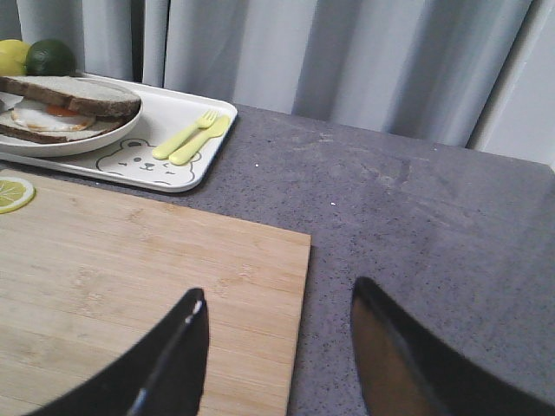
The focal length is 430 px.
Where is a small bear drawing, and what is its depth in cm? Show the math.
Position in the image: (132, 160)
Opposite edges: (112, 153), (191, 170)
Apparent size = sqrt((191 - 112)**2 + (170 - 153)**2) = 81 px
True size ~ 10.2 cm
Depth = focal length * true size / apparent size = 430 * 10.2 / 81 = 54.1 cm
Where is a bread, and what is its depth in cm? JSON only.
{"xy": [88, 97], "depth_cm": 50.6}
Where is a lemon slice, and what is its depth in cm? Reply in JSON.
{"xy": [16, 190], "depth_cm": 41.7}
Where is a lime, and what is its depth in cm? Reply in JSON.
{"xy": [50, 56], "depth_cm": 62.1}
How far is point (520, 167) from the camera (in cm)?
68.5
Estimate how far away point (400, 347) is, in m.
0.079
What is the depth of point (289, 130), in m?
0.675
